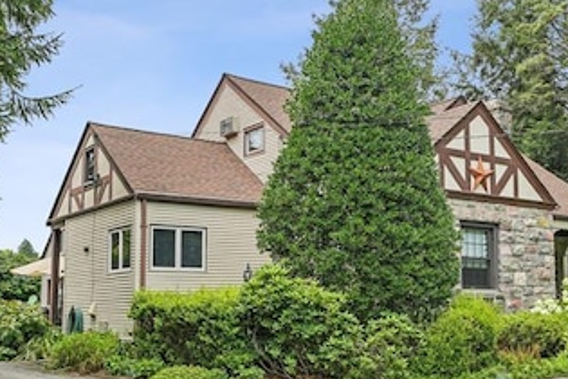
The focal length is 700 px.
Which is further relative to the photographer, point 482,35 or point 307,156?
point 482,35

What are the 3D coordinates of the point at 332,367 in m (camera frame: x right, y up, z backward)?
(0.76, -2.75, -10.62)

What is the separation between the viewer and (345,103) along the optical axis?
11846mm

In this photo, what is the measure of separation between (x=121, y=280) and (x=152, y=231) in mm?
1595

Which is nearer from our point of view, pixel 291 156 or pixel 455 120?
pixel 291 156

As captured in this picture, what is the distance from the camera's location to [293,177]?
38.9 ft

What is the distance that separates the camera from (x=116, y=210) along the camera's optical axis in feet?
58.3

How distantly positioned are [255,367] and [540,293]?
35.7 feet

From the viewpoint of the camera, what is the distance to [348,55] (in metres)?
12.4

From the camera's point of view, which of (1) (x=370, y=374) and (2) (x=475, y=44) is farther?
(2) (x=475, y=44)

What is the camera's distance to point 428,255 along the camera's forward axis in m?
11.4

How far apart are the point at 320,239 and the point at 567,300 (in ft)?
21.9

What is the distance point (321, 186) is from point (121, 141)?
344 inches

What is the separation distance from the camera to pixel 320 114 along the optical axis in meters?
12.0

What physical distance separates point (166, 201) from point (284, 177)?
5.51 meters

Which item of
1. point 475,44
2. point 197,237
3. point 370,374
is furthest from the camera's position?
point 475,44

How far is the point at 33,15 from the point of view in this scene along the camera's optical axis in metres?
9.90

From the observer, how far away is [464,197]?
18.0 m

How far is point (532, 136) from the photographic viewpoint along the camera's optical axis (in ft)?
92.1

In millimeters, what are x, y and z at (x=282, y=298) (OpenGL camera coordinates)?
(-14, -1671, -10610)

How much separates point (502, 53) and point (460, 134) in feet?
49.1

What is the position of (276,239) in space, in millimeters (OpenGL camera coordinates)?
(-103, -845, -11790)

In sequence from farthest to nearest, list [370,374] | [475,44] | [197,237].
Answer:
1. [475,44]
2. [197,237]
3. [370,374]
